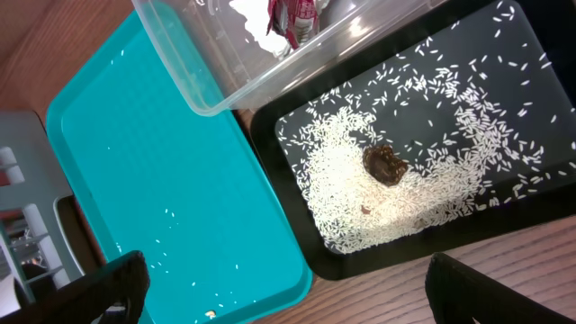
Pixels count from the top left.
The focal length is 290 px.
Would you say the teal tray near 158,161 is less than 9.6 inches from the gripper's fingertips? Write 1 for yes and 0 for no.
0
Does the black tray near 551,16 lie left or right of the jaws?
right
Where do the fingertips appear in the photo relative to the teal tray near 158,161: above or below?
below
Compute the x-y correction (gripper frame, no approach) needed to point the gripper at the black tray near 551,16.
right: 20.8 centimetres, up: 8.0 centimetres
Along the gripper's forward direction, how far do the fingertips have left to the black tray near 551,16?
18.6 centimetres
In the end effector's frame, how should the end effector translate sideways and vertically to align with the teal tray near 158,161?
left: 17.5 centimetres, down: 9.5 centimetres
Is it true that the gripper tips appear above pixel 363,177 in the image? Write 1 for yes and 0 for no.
0
